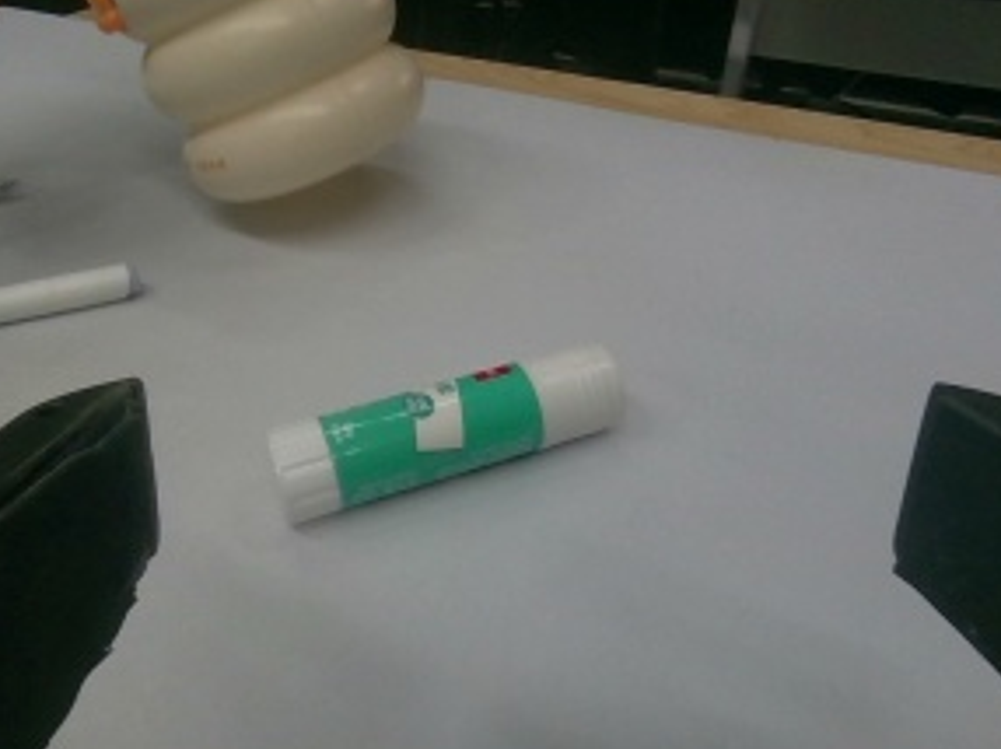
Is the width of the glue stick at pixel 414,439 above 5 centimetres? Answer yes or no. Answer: No
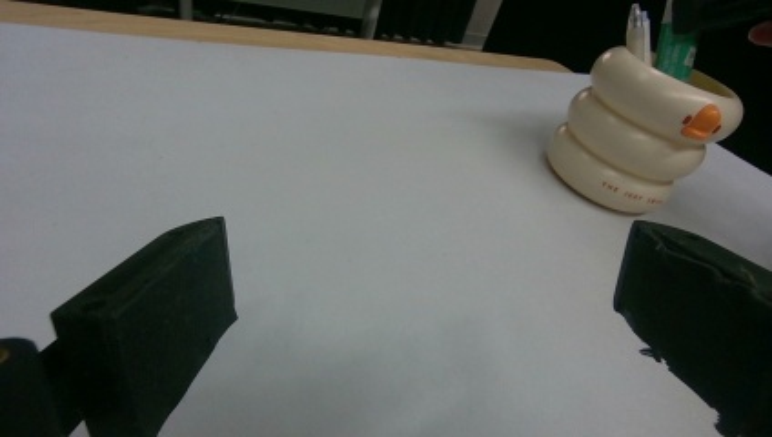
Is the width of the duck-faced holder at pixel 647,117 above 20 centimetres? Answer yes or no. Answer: No
